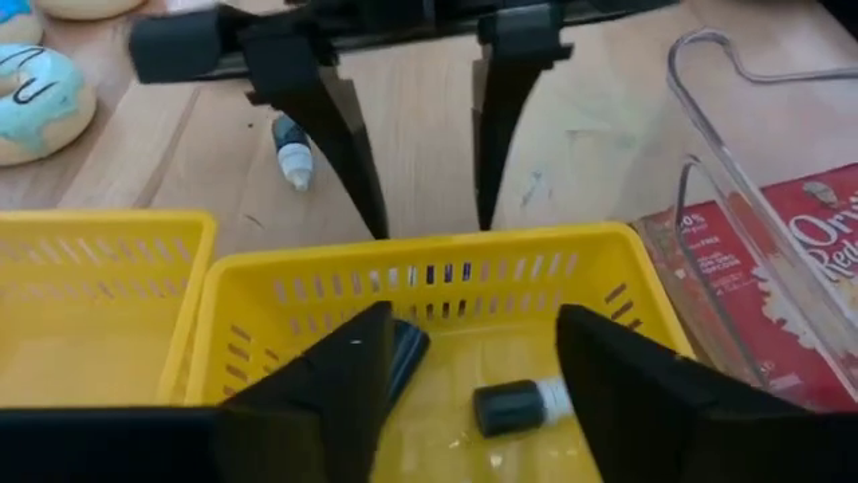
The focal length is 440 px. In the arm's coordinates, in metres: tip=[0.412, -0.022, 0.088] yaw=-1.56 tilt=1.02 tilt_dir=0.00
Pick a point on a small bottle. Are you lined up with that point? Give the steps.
Small bottle: at (523, 404)
Spot straight below the gripper: (453, 415)
Offset right in the image ~ 0.026 m
Offset up in the image ~ 0.001 m
Image right, in the arm's axes = (cos(yaw), sin(yaw)) = (cos(-1.56), sin(-1.56)) = (0.011, -1.000)
Image up, in the arm's axes = (-sin(yaw), cos(yaw)) = (1.000, 0.011)
Move = offset right * image right + offset up * image up = 0.026 * (0.011, -1.000) + 0.001 * (1.000, 0.011) = (0.001, -0.026) m
Goal = tip + move = (0.412, -0.022) + (0.001, -0.026) = (0.413, -0.048) m
Length of the move = sqrt(0.001**2 + (-0.026)**2) = 0.026 m
Lined up (within 0.02 m)? 0.026 >= 0.02, so no
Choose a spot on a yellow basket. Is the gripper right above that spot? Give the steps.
Yellow basket: at (480, 286)
Spot straight below the gripper: (453, 415)
Offset right in the image ~ 0.010 m
Offset up in the image ~ 0.041 m
Image right, in the arm's axes = (cos(yaw), sin(yaw)) = (cos(-1.56), sin(-1.56)) = (0.011, -1.000)
Image up, in the arm's axes = (-sin(yaw), cos(yaw)) = (1.000, 0.011)
Move = offset right * image right + offset up * image up = 0.010 * (0.011, -1.000) + 0.041 * (1.000, 0.011) = (0.041, -0.010) m
Goal = tip + move = (0.412, -0.022) + (0.041, -0.010) = (0.453, -0.032) m
Length of the move = sqrt(0.041**2 + (-0.010)**2) = 0.042 m
Lined up (within 0.02 m)? 0.042 >= 0.02, so no
